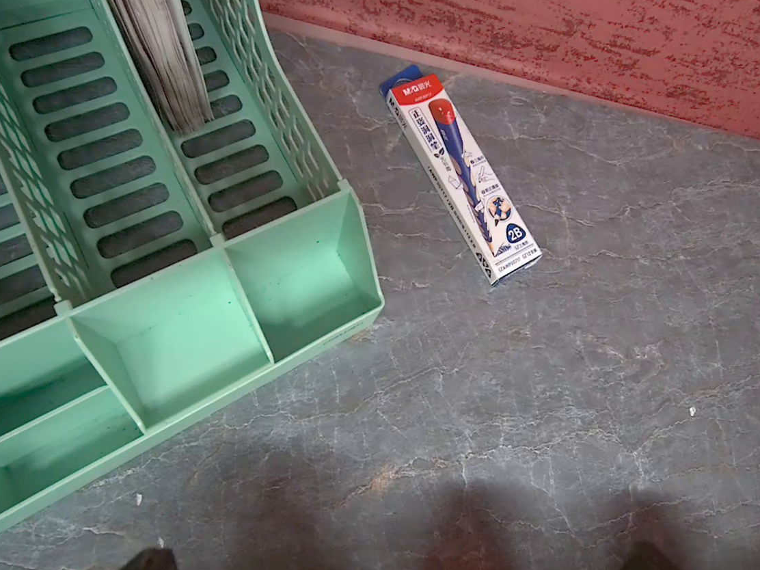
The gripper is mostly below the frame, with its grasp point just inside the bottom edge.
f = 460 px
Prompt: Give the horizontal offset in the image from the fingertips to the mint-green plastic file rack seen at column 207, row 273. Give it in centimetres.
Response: left by 11.0 centimetres

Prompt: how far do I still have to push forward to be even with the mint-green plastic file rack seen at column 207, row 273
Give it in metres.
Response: approx. 0.185 metres

